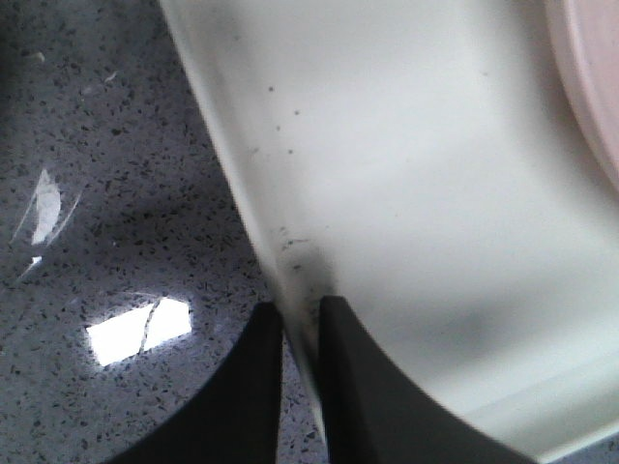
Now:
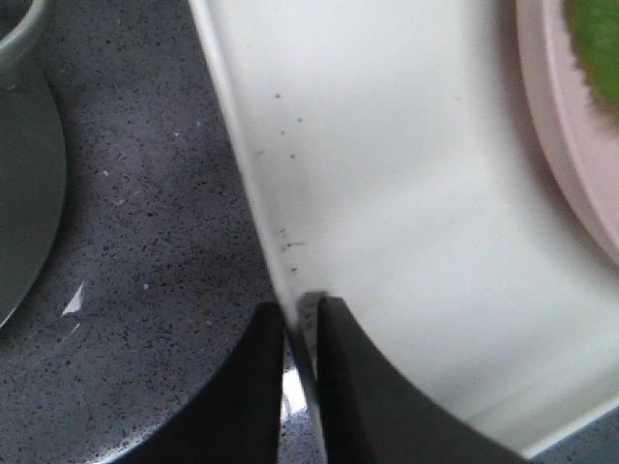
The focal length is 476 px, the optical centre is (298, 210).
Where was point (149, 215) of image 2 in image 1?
[114, 132]
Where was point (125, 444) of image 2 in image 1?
[87, 456]
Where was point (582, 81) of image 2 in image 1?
out of view
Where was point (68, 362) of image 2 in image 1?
[0, 348]
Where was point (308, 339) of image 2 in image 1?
moved
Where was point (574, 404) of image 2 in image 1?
out of view
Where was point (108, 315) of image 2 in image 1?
[56, 283]
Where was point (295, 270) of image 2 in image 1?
moved
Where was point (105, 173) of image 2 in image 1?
[41, 58]
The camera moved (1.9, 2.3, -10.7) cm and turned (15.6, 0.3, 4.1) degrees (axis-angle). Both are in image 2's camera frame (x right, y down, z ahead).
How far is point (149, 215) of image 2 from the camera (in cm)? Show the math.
In image 1: (114, 132)
Lens distortion: small
With the camera's turn undone = (114, 132) rotated by (-15.6, -0.3, -4.1) degrees = (111, 276)
Shift in y = 276 - 215 = 61 px
Pixels from centre = 276 - 210 = 66 px
Depth = (focal length * move down - pixels from centre * move ahead) / shift = (476 * 2.3 - 66 * (-10.7)) / 61 = (1094.8 - (-706.2)) / 61 = 1801 / 61 = 29.5 cm
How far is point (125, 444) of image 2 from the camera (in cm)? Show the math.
In image 1: (87, 456)
Lens distortion: small
With the camera's turn undone = (87, 456) rotated by (-15.6, -0.3, -4.1) degrees = (65, 673)
Shift in y = 673 - 444 = 229 px
Pixels from centre = 673 - 210 = 463 px
Depth = (focal length * move down - pixels from centre * move ahead) / shift = (476 * 2.3 - 463 * (-10.7)) / 229 = (1094.8 - (-4954.1)) / 229 = 6048.9 / 229 = 26.4 cm
